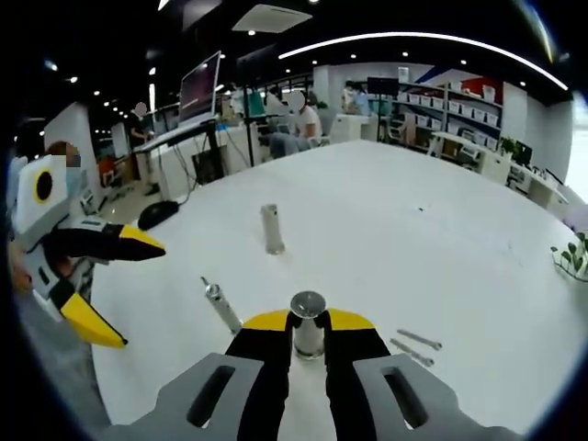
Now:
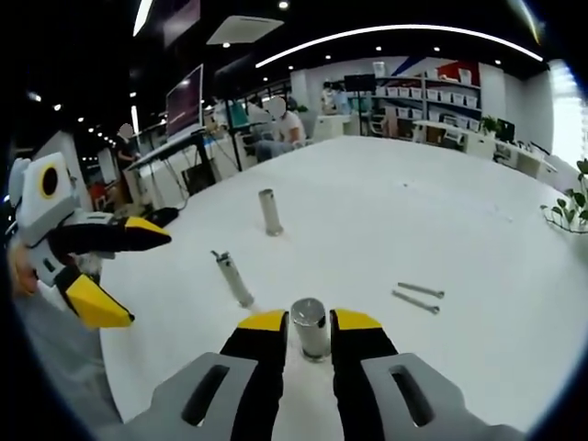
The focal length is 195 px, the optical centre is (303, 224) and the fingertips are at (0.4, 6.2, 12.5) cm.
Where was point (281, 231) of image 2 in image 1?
[282, 249]
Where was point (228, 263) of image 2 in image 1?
[218, 298]
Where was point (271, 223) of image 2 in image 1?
[272, 240]
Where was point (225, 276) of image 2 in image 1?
[215, 308]
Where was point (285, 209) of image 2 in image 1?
[288, 222]
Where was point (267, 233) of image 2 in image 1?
[268, 251]
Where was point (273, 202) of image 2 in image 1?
[276, 219]
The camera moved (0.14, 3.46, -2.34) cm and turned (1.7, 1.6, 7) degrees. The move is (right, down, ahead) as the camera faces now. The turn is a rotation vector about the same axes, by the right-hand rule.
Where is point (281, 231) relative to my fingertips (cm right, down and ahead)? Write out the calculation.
In image 1: (282, 249)
Lens distortion: small
Without the rotation = (282, 249) rotated by (-1.7, -1.6, -7) degrees = (280, 258)
Disparity in y = 258 − 231 = 27 px
Pixels from centre = 258 − 224 = 34 px
Depth = (focal length × move down − pixels from centre × move ahead) ÷ disparity = (195 × 3.46 − 34 × (-2.34)) ÷ 27 = (674.7 − (-79.56)) ÷ 27 = 754.26 ÷ 27 = 27.9 cm
Right of the camera = (x − centre x) × depth ÷ focal length = (281 − 303) × 27.9 ÷ 195 = -3.1 cm
Down from the camera = (y − centre y) × depth ÷ focal length = (231 − 224) × 27.9 ÷ 195 = 1.0 cm
From the fingertips = (right, down, depth) − fingertips = (-3.1, 1.0, 27.9) − (0.4, 6.2, 12.5) = (-3.5, -5.2, 15.4) cm
Between the fingers? no
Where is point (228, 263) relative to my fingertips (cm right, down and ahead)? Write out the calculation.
In image 1: (218, 298)
Lens distortion: too large to triangulate
Estimated depth ≈ 15.2 cm
Right of the camera ≈ -6.2 cm
Down from the camera ≈ 3.2 cm
From the fingertips = (right, down, depth) − fingertips = (-6.2, 3.2, 15.2) − (0.4, 6.2, 12.5) = (-6.6, -3.0, 2.7) cm
Between the fingers? no
